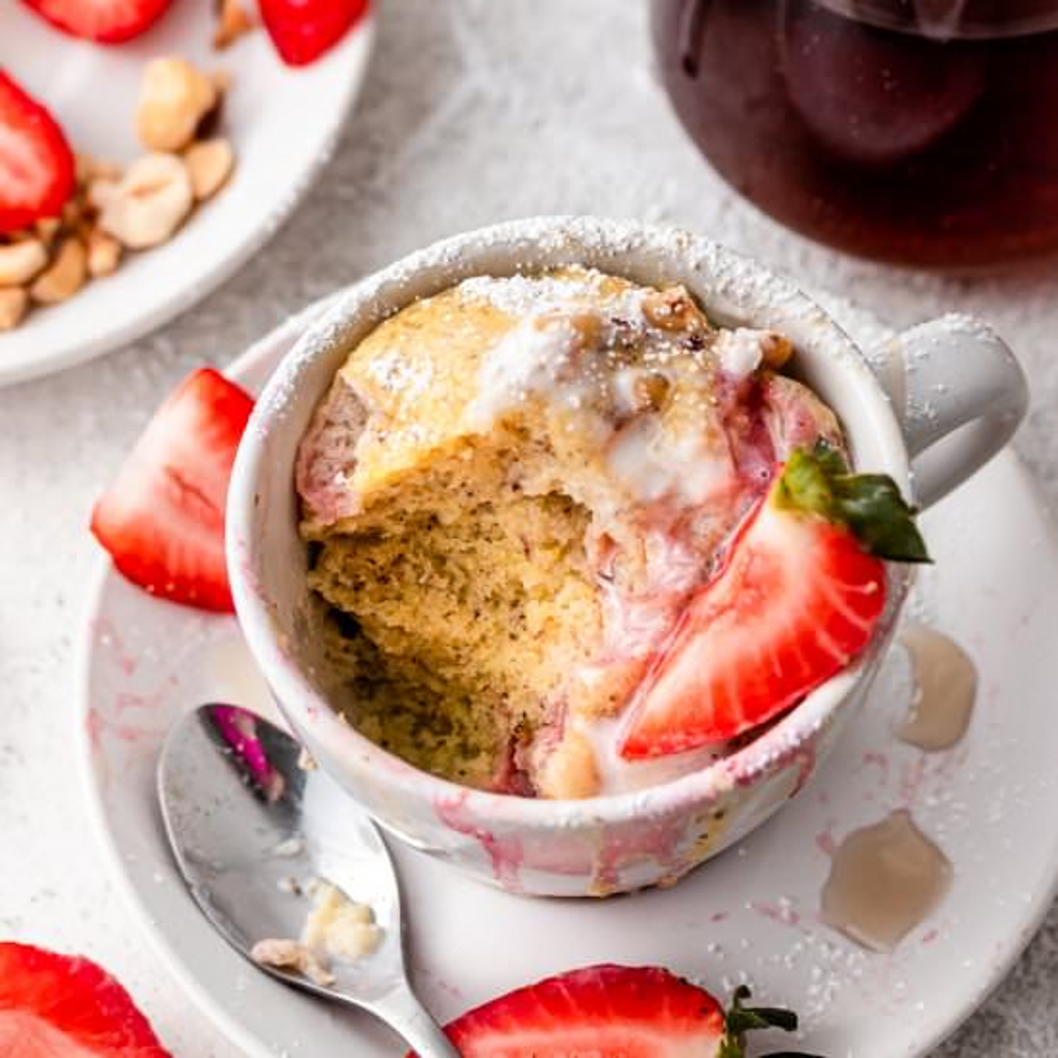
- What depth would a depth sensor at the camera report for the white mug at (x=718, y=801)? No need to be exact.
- Its depth is about 0.37 m.
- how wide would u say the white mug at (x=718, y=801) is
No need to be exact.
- roughly 0.10 m
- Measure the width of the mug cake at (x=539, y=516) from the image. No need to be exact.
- 0.08 m or so.
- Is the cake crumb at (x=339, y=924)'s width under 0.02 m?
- yes
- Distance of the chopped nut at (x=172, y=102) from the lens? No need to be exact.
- 0.52 m or so.
